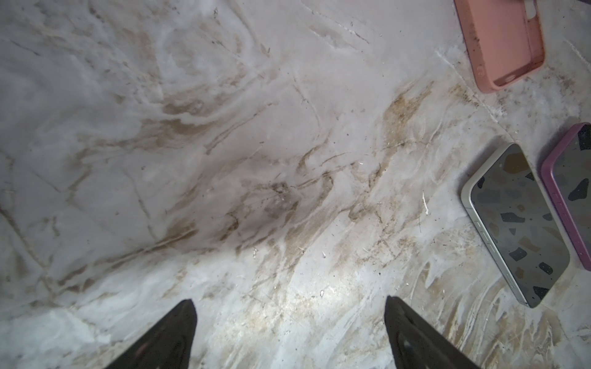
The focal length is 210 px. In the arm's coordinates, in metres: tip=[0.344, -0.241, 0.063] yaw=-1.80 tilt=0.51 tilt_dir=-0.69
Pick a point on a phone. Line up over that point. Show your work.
Phone: at (503, 201)
Going straight down, the gripper lands at: (270, 269)
Offset right in the picture ~ 0.203 m
Offset up in the picture ~ 0.043 m
Picture right, in the arm's axes = (cos(yaw), sin(yaw)) = (cos(-1.80), sin(-1.80)) = (-0.227, -0.974)
Picture up, in the arm's axes = (-sin(yaw), cos(yaw)) = (0.974, -0.227)
Move = offset right * picture right + offset up * picture up = 0.203 * (-0.227, -0.974) + 0.043 * (0.974, -0.227) = (-0.004, -0.207) m
New position = tip + move = (0.344, -0.241) + (-0.004, -0.207) = (0.340, -0.448) m
Distance to move = sqrt((-0.004)**2 + (-0.207)**2) = 0.207 m
Already lined up (within 0.02 m)? 0.207 >= 0.02, so no
